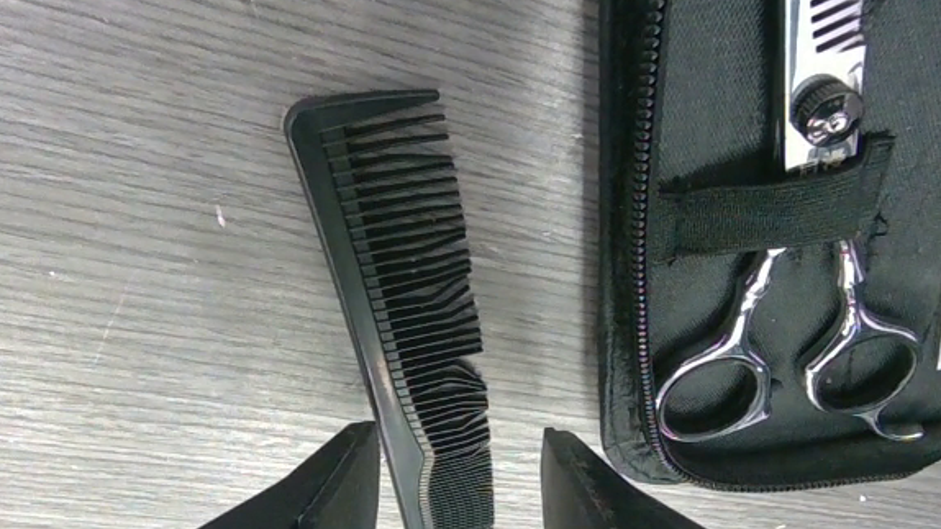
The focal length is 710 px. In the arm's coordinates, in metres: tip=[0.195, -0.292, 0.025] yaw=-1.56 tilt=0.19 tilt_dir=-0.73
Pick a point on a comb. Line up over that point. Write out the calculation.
Comb: at (374, 162)
Spot straight below the gripper: (448, 408)
Offset right in the picture ~ -0.011 m
Offset up in the picture ~ 0.060 m
Picture right, in the arm's axes = (cos(yaw), sin(yaw)) = (cos(-1.56), sin(-1.56)) = (0.011, -1.000)
Picture up, in the arm's axes = (-sin(yaw), cos(yaw)) = (1.000, 0.011)
Move = offset right * picture right + offset up * picture up = -0.011 * (0.011, -1.000) + 0.060 * (1.000, 0.011) = (0.060, 0.012) m
New position = tip + move = (0.195, -0.292) + (0.060, 0.012) = (0.255, -0.280) m
Distance to move = sqrt(0.060**2 + 0.012**2) = 0.061 m
Lined up already (within 0.02 m)? 0.061 >= 0.02, so no
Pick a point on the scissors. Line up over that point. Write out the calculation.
Scissors: at (823, 40)
Spot straight below the gripper: (448, 408)
Offset right in the picture ~ 0.053 m
Offset up in the picture ~ 0.080 m
Picture right, in the arm's axes = (cos(yaw), sin(yaw)) = (cos(-1.56), sin(-1.56)) = (0.011, -1.000)
Picture up, in the arm's axes = (-sin(yaw), cos(yaw)) = (1.000, 0.011)
Move = offset right * picture right + offset up * picture up = 0.053 * (0.011, -1.000) + 0.080 * (1.000, 0.011) = (0.081, -0.052) m
New position = tip + move = (0.195, -0.292) + (0.081, -0.052) = (0.276, -0.344) m
Distance to move = sqrt(0.081**2 + (-0.052)**2) = 0.096 m
Lined up already (within 0.02 m)? 0.096 >= 0.02, so no
